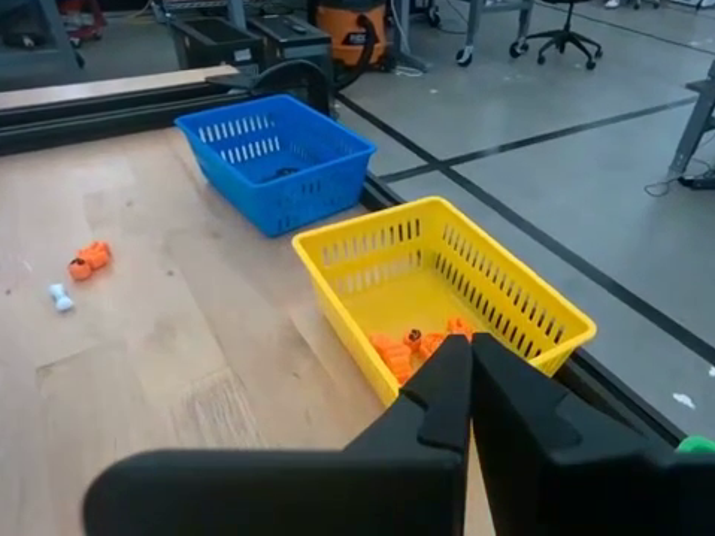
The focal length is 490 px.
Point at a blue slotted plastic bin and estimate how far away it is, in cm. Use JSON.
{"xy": [282, 160], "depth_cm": 48.6}
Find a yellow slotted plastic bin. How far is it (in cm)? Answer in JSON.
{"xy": [411, 269], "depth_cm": 36.0}
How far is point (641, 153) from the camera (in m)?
2.540
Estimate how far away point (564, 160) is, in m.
2.410
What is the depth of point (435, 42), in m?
3.803
